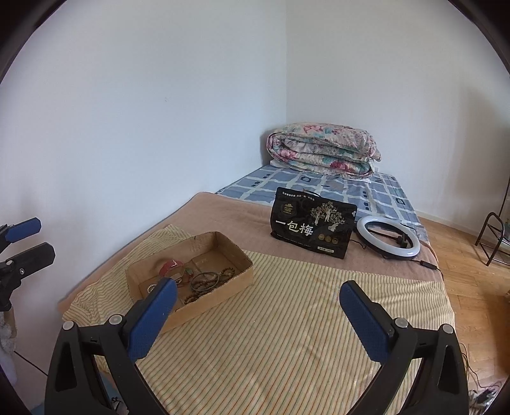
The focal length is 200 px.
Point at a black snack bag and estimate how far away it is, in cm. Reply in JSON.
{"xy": [317, 223], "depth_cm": 51.8}
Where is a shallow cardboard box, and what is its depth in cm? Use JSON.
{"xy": [211, 251], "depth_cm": 51.7}
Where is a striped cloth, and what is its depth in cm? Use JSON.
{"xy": [280, 348], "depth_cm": 29.7}
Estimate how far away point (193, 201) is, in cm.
77.8
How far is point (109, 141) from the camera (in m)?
0.41
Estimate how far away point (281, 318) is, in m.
0.35
